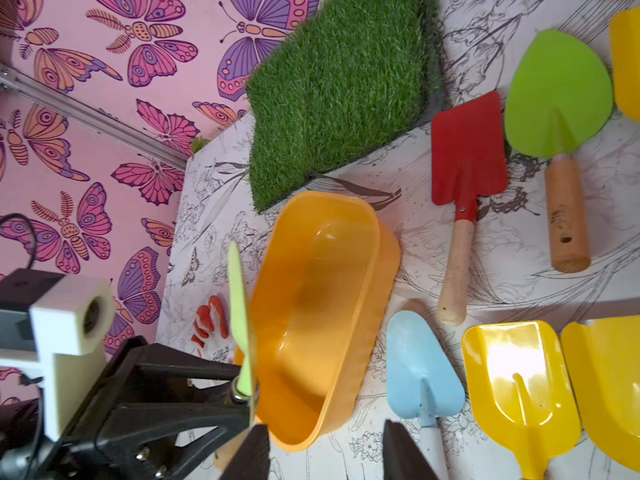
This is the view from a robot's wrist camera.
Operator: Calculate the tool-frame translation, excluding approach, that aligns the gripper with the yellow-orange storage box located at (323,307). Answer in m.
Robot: 0.006 m left, then 0.124 m down.
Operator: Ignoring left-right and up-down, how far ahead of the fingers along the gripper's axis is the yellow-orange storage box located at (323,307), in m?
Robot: About 0.257 m.
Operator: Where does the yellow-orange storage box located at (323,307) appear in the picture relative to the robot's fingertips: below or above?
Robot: Above.
